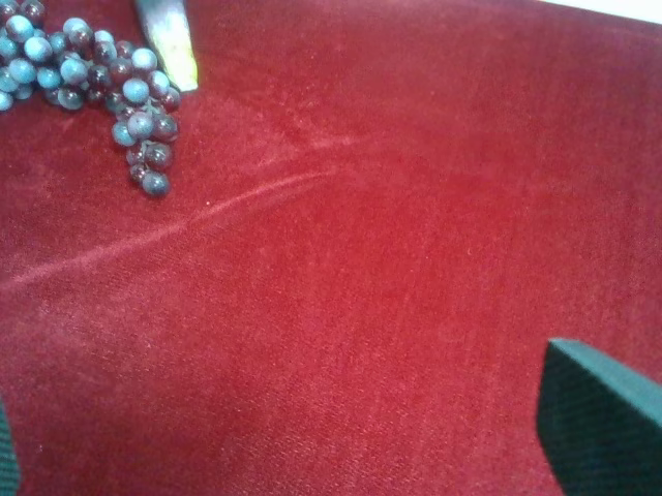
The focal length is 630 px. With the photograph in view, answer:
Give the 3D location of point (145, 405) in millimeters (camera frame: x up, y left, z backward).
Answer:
(-86, 114, -379)

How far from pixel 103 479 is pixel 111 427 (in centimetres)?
3.0

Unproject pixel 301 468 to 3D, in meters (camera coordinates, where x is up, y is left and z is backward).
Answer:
(-0.118, 0.020, -0.361)

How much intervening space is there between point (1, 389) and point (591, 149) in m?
0.459

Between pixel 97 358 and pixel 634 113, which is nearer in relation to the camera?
pixel 97 358

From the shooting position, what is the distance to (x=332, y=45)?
58.4 centimetres

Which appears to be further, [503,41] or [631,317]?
[503,41]

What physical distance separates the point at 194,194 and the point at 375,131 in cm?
15.6

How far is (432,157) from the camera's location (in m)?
0.506

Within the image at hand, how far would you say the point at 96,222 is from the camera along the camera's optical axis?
45.6 cm

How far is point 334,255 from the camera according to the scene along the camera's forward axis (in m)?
0.446

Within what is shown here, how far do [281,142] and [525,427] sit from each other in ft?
0.923

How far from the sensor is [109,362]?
394mm

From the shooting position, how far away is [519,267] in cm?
44.8

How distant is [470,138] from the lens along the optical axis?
0.519m

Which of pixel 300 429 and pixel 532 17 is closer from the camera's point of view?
pixel 300 429

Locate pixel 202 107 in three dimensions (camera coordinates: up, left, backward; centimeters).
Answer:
(12.7, 11.2, -52.9)

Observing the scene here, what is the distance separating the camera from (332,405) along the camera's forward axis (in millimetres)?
383

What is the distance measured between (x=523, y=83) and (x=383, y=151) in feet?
0.507

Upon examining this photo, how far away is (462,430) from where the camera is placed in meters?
0.378

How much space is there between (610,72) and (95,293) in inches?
18.59
